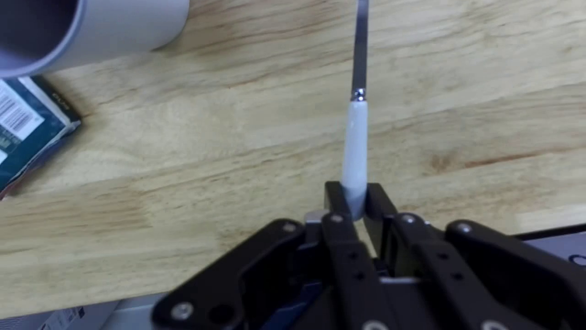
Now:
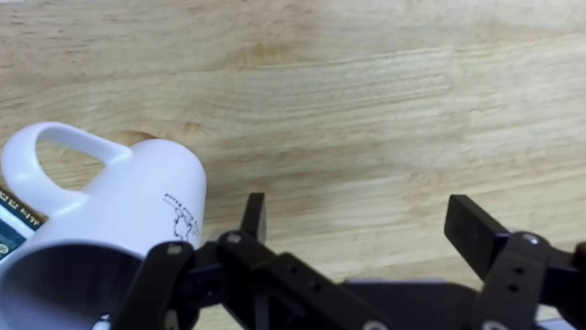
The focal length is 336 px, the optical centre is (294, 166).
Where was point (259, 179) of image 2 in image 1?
out of view
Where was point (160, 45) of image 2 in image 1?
out of view
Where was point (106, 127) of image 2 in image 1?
out of view
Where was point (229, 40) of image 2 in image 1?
out of view
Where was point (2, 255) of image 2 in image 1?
out of view
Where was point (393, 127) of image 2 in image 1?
out of view
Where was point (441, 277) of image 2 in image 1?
[525, 128]
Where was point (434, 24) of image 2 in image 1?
out of view
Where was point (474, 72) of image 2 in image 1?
out of view
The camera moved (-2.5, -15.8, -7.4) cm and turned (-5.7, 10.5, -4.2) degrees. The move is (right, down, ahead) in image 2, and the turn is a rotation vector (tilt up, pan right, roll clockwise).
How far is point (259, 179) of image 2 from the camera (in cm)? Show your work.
Same point in image 1: out of view, so can't triangulate
Depth by eye ~ 27.6 cm
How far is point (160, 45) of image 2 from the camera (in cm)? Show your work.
Same point in image 1: out of view, so can't triangulate
Depth by eye ~ 22.2 cm
